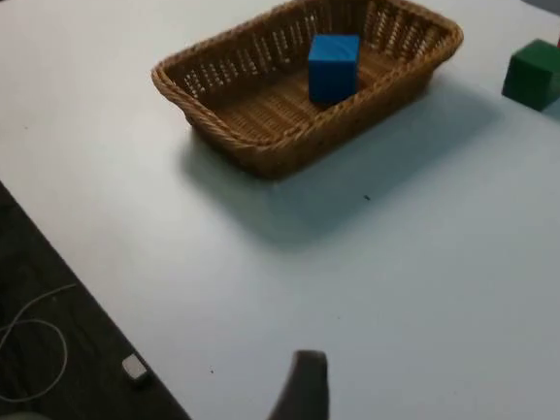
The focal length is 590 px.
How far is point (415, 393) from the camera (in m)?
0.42
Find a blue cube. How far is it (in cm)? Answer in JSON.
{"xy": [333, 68], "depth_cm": 61.0}
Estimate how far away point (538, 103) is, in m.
0.63
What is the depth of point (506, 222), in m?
0.53
